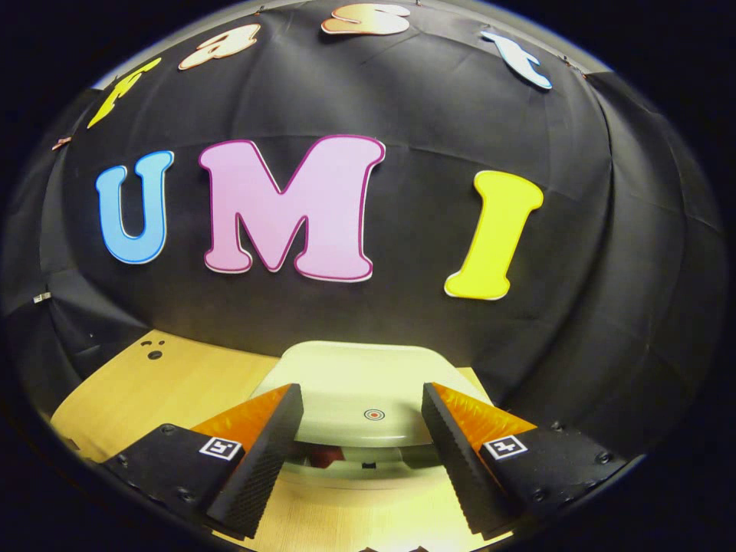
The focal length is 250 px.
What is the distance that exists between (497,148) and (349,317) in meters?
0.501

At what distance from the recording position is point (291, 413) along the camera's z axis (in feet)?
0.381

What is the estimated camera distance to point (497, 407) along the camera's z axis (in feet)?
2.157

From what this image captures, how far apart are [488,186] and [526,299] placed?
0.314 m

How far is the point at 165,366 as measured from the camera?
491 mm

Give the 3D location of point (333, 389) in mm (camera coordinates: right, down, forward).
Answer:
(-33, 123, 210)

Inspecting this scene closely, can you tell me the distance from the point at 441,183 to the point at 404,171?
69 millimetres

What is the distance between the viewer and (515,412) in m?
0.573

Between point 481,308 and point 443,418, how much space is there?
467 mm

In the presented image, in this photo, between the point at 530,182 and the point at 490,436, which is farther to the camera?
the point at 530,182

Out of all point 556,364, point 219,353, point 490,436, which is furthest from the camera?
point 219,353

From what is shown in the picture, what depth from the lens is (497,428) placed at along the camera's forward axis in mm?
79

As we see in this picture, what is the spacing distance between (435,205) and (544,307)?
41.5 cm

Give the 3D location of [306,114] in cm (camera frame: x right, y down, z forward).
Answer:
(-10.5, -32.4, 33.3)

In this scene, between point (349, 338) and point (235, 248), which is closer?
point (235, 248)

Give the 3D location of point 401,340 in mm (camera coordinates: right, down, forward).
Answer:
(79, 172, 556)

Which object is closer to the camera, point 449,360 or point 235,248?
point 235,248

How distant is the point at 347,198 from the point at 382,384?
1.091ft

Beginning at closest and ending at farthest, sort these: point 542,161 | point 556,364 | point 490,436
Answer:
1. point 490,436
2. point 542,161
3. point 556,364

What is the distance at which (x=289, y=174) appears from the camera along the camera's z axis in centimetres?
38.1

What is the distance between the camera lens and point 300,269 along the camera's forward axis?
0.465 meters

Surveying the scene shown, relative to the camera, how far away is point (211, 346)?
2.130ft

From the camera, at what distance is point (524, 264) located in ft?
1.498
